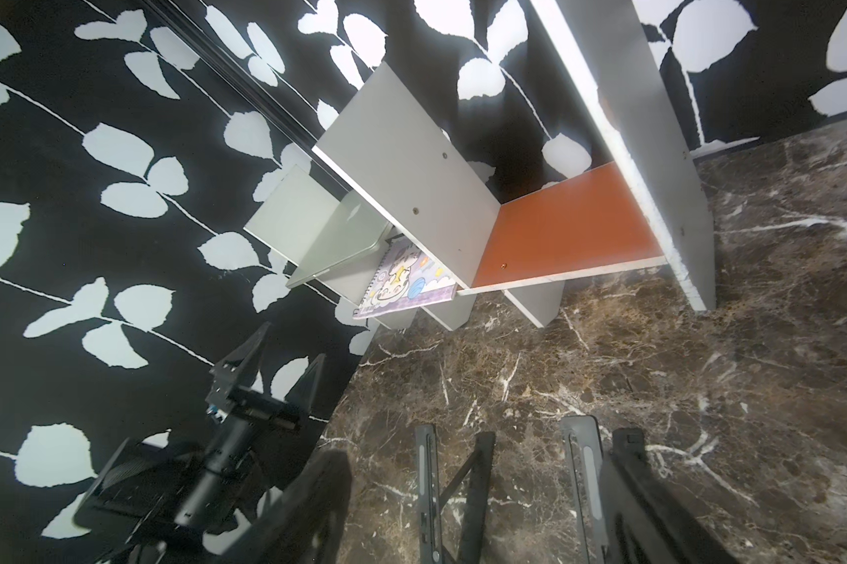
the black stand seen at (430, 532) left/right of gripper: left
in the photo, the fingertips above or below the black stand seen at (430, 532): above
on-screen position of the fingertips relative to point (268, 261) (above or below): below
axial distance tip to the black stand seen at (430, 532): 13.4 cm
